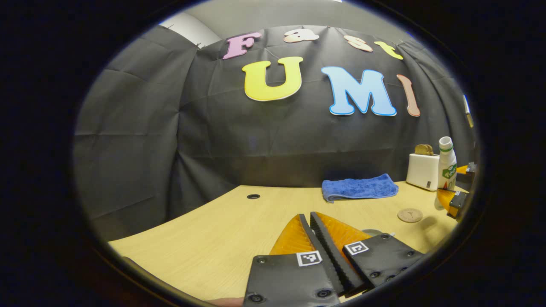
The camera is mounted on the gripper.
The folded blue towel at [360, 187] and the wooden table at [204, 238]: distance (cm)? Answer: 58.1 cm
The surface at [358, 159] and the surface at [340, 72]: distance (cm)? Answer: 53.3 cm
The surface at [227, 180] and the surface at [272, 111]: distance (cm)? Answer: 50.1 cm
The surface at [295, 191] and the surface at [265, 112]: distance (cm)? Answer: 46.1 cm
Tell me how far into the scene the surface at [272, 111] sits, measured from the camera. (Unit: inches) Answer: 25.2 in
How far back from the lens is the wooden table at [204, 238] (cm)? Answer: 23.1 cm
